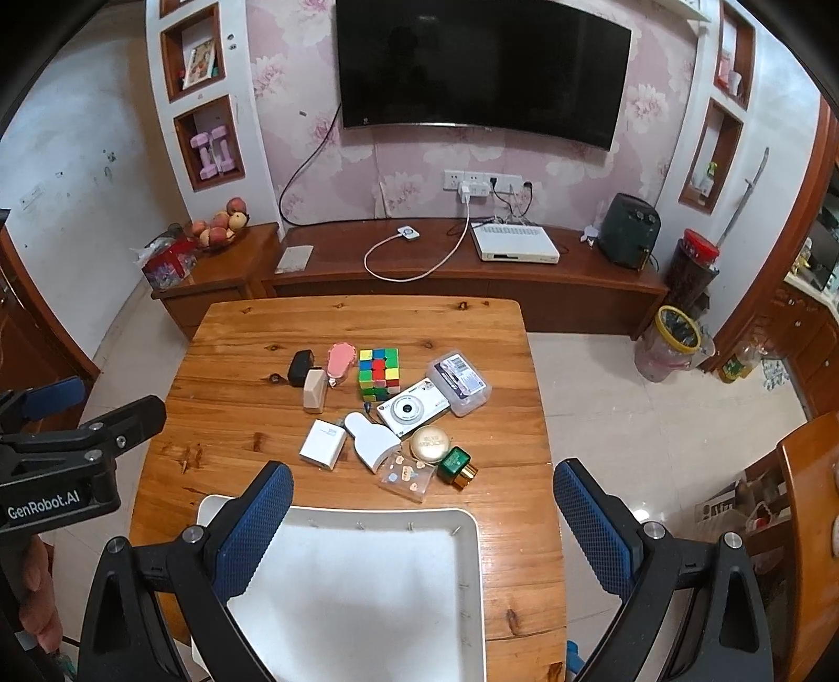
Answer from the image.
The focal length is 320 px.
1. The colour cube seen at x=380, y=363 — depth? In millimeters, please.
about 432 mm
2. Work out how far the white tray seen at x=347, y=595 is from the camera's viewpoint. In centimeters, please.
about 30.1 cm
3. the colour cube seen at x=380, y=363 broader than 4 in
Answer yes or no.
no
